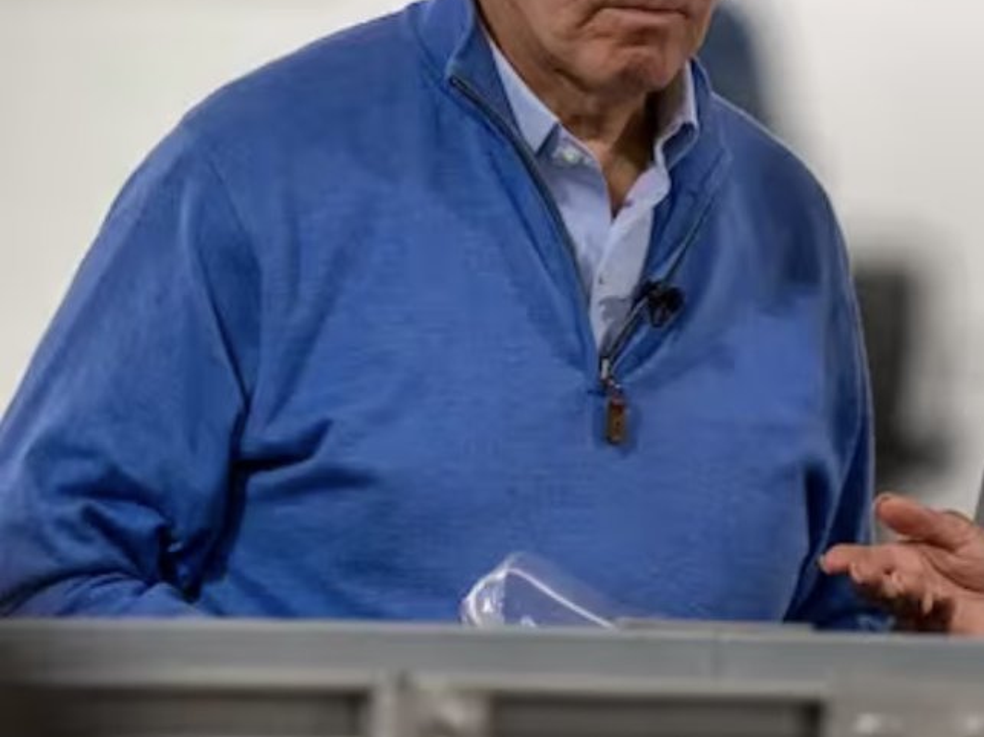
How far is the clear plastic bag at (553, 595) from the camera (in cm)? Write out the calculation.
Edges: (458, 614), (628, 618)
True size ≈ 9.2 cm
Apparent size = √((628 - 458)² + (618 - 614)²) = 170 px
Focal length ≈ 7070 px
Distance from the camera = focal length × true size / apparent size = 7070 × 9.2 / 170 = 382.6 cm
